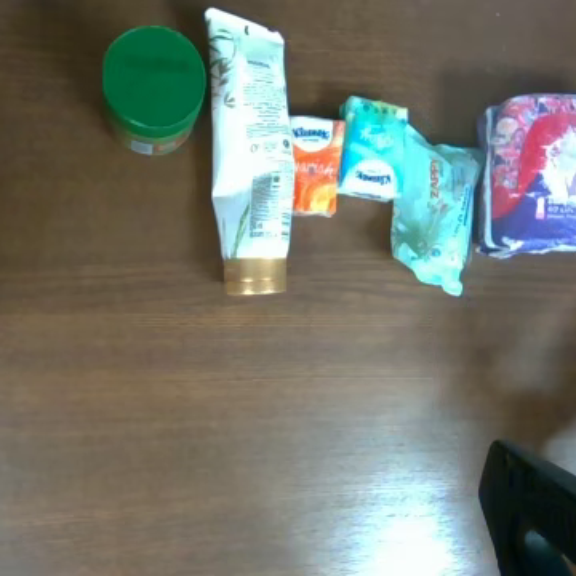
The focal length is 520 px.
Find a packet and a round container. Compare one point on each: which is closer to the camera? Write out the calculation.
Packet: pixel (317, 133), depth ≈ 40.7 cm
Round container: pixel (154, 71), depth ≈ 32.9 cm
Comparison: 32.9 < 40.7
Closer: round container
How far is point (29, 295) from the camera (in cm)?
40.1
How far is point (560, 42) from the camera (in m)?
0.469
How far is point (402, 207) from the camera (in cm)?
41.9
